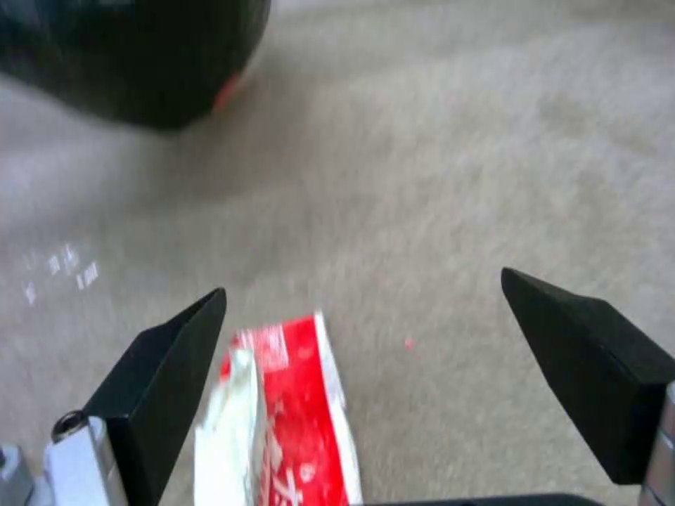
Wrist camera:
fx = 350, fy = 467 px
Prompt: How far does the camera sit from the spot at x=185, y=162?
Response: 16.3 in.

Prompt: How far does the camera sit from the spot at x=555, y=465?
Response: 9.1 in.

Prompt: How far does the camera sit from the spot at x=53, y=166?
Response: 16.2 in.

